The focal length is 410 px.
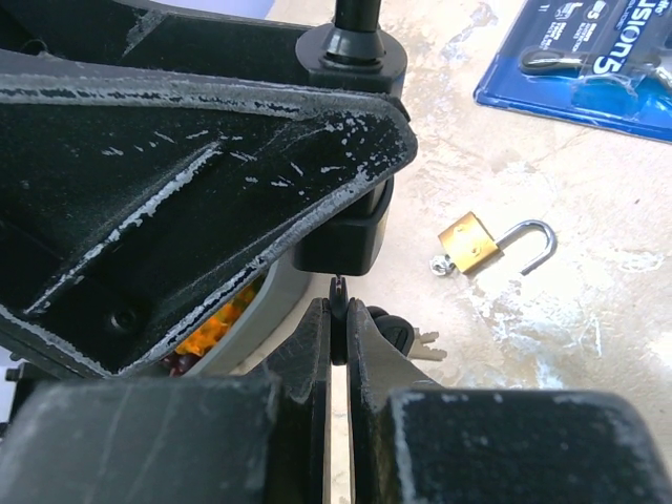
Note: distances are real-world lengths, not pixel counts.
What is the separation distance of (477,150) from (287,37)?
0.24 metres

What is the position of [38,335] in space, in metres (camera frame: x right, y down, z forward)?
(-0.058, 0.015, 0.077)

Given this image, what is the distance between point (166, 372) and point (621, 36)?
481mm

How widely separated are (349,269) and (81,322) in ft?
0.20

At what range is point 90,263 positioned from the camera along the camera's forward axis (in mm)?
79

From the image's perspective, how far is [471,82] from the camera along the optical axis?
34.6cm

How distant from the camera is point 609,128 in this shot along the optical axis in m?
0.27

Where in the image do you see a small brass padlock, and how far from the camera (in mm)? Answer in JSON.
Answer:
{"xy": [468, 243], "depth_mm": 298}

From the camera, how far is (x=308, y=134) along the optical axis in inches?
2.90

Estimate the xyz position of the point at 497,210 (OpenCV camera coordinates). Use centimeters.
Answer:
(11.2, -3.5, 30.3)

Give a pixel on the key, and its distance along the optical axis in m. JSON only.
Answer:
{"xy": [337, 291], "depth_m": 0.133}

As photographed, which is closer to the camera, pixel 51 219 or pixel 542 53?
pixel 51 219

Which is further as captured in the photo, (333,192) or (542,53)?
(542,53)

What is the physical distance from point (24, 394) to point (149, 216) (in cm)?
40.7

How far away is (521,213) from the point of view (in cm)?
29.2

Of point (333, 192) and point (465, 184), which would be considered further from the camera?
point (465, 184)

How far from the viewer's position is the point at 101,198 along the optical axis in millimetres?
77

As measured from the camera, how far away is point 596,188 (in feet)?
0.87

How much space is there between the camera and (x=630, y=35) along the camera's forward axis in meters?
0.25
